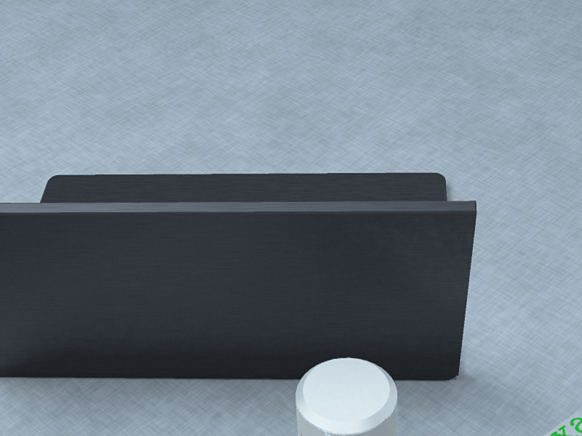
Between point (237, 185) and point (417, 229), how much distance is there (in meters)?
0.342

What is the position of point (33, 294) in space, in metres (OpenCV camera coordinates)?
(-0.156, 0.046, 0.727)

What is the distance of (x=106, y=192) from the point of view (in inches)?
38.20

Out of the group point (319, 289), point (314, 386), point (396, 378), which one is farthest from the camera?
point (396, 378)

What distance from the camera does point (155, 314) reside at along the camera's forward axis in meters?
0.743

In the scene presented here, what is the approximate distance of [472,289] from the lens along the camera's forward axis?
0.876 m

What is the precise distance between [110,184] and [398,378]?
310 millimetres

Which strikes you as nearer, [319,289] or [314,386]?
[314,386]

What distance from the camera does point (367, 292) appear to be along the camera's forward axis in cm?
70.8

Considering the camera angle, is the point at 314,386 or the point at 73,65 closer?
the point at 314,386

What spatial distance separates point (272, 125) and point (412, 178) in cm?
15.3

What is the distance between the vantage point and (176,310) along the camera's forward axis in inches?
29.03

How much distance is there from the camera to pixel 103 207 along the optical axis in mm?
649

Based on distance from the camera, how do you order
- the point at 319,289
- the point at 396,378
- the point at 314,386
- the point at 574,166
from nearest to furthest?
the point at 314,386, the point at 319,289, the point at 396,378, the point at 574,166

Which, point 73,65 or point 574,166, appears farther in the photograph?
point 73,65

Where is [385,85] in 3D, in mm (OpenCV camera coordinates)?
(86, -121, 1095)

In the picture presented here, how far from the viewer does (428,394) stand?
79.8 cm

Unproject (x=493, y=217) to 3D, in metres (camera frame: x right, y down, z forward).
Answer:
(0.158, 0.000, 0.939)

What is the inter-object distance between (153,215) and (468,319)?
11.65 inches

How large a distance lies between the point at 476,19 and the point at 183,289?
0.577 m

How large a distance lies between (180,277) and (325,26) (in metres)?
0.540

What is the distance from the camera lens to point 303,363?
31.25 inches

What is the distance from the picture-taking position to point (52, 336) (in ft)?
2.542
